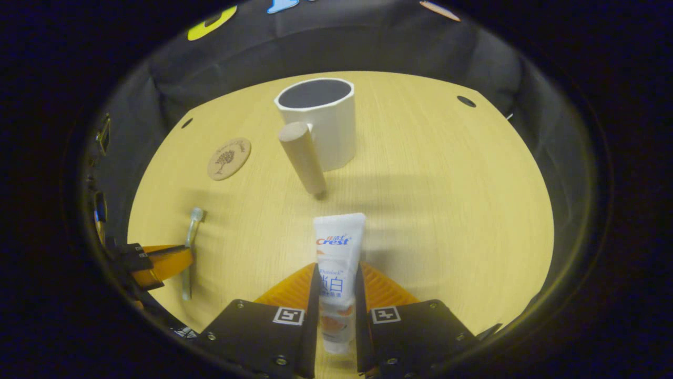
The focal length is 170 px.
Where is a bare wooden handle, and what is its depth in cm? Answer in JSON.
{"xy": [303, 157], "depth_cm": 11.9}
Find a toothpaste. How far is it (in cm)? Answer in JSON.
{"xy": [336, 252], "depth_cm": 12.2}
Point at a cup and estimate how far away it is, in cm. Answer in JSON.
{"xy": [320, 124], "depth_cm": 13.5}
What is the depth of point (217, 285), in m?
0.15
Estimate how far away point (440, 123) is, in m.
0.23
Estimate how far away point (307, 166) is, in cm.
13.0
